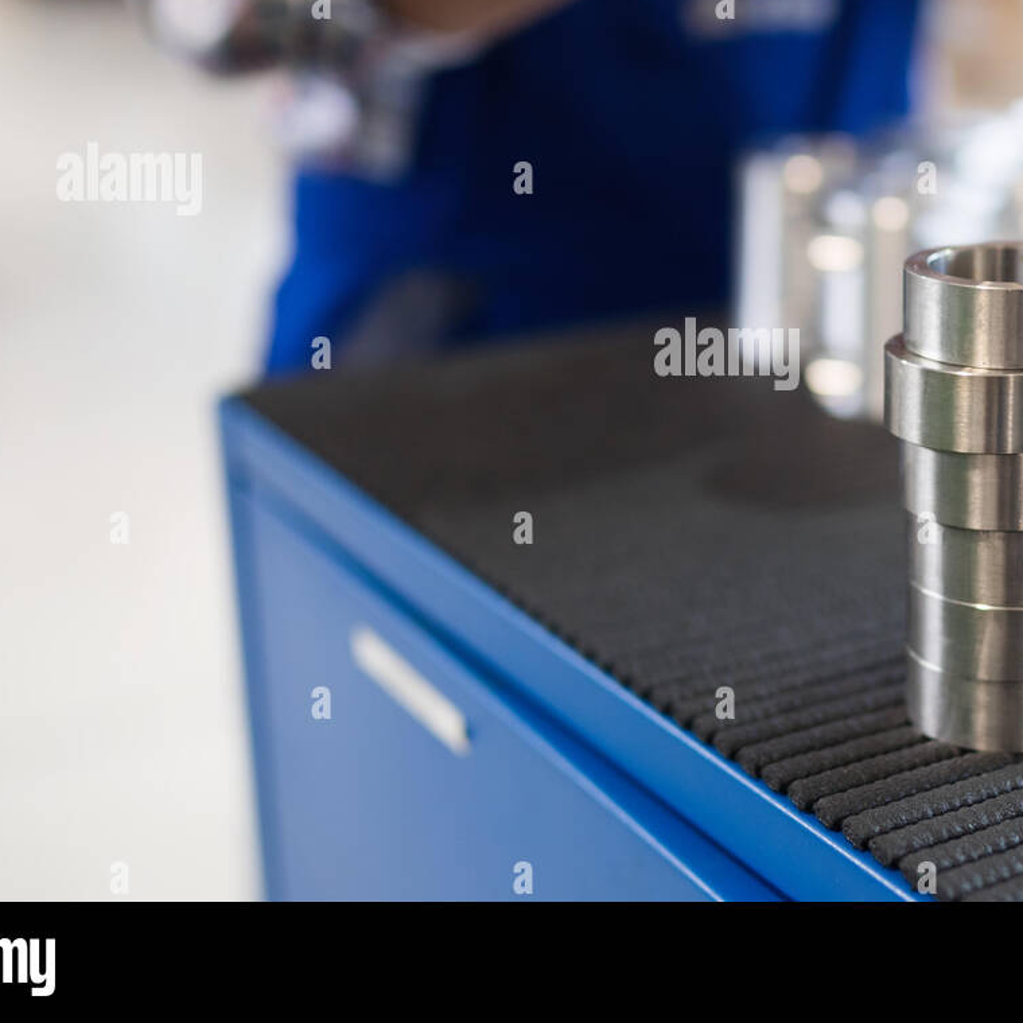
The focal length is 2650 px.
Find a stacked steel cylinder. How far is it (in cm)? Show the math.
Location: (1007, 485)
Opposite edges: (1004, 747), (1007, 247)
Size in pixels = √((1007 - 1004)² + (747 - 247)²) = 500 px
True size ≈ 13.4 cm
Depth = focal length · true size / size in pixels = 2650 · 13.4 / 500 = 71.0 cm
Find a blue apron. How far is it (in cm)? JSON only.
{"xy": [615, 132], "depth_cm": 134.9}
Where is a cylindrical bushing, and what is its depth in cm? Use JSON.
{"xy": [1012, 306], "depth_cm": 68.5}
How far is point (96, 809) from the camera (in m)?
1.56
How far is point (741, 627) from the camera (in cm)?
81.5
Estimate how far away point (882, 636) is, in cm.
80.6
